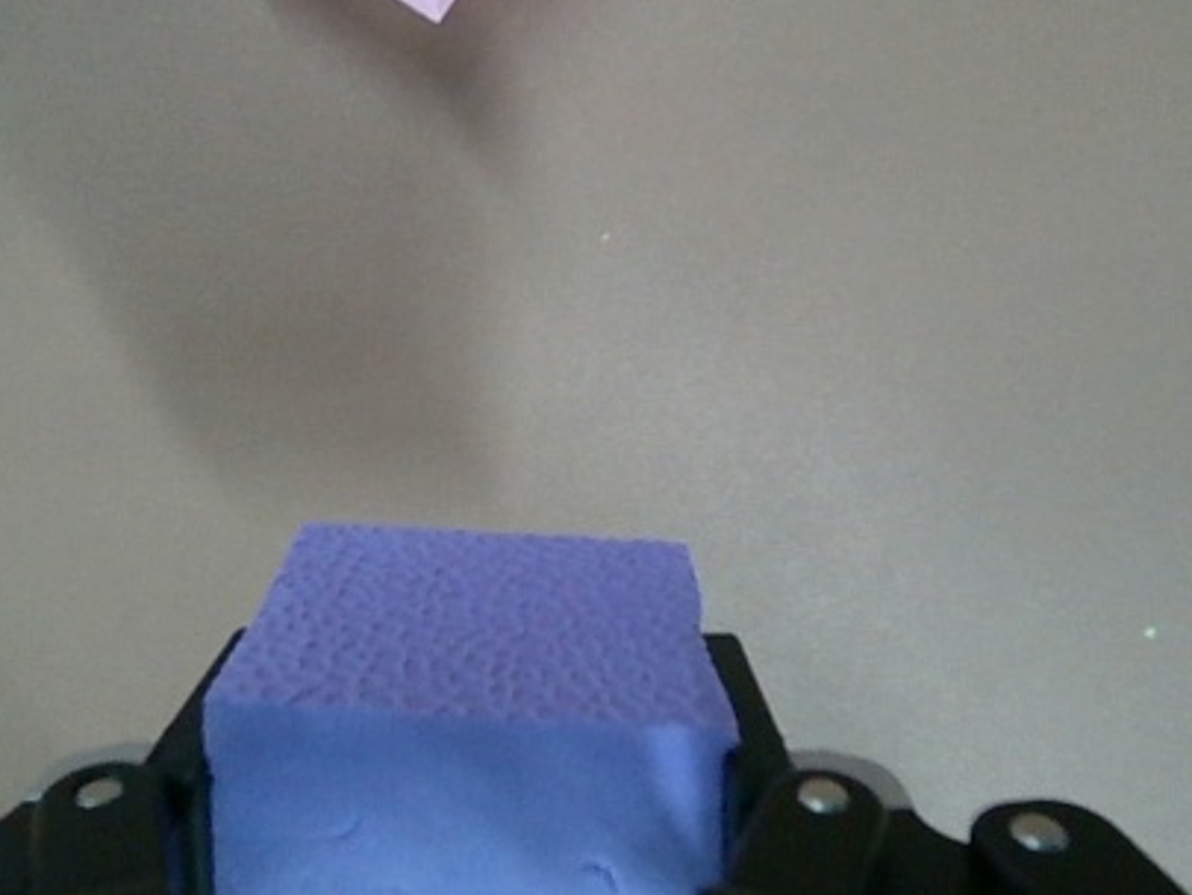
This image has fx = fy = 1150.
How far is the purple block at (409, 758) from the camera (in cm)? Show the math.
Actual size ≈ 5.5 cm
Edge pixels: (209, 757), (718, 762)
Size in the image = √((718 - 209)² + (762 - 757)²) = 509 px
Distance from the camera = focal length × actual size / size in the image = 1150 × 5.5 / 509 = 12.4 cm
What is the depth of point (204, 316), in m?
0.265
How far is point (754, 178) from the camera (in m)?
0.270
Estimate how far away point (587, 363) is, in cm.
27.3
